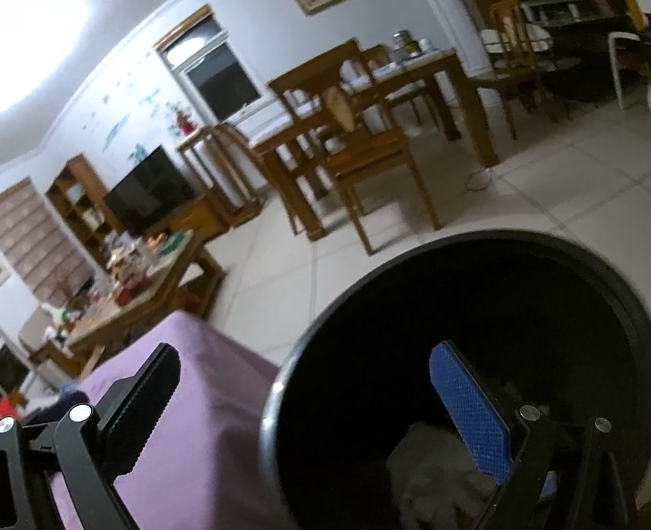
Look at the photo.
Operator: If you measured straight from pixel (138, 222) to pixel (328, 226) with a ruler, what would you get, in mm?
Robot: 2748 mm
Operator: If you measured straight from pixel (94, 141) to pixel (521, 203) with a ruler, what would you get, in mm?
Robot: 4693 mm
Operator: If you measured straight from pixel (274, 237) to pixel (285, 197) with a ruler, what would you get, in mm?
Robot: 612 mm
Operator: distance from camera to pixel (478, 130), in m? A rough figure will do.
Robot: 1.64 m
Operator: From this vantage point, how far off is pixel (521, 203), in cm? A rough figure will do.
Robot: 137 cm
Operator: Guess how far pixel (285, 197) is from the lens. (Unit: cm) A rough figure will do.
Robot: 198 cm
